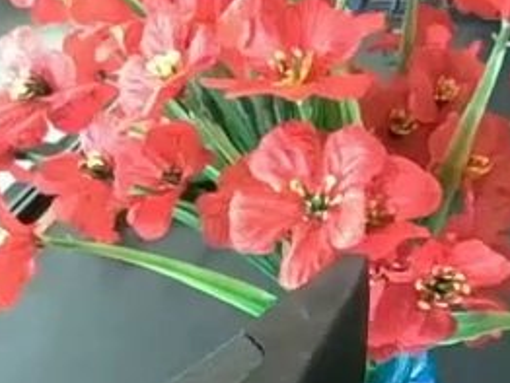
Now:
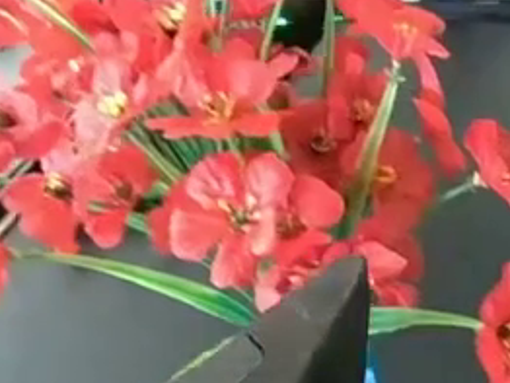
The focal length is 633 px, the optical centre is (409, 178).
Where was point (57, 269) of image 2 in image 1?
[95, 262]
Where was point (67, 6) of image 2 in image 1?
out of view
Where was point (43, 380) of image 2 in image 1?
[80, 379]
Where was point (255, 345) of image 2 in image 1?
on the gripper
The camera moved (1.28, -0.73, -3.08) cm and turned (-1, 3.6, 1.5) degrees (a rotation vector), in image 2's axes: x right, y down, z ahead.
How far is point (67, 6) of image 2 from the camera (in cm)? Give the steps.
Match in image 1: out of view, so can't triangulate
Depth by eye ≈ 21.3 cm
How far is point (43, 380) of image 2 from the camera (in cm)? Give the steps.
Match in image 1: (80, 379)
Lens distortion: small
With the camera's turn undone = (80, 379) rotated by (1, -3.6, -1.5) degrees = (35, 383)
Parallax in x = 35 − 43 = -8 px, too small to triangulate
Depth by eye ≈ 46.3 cm
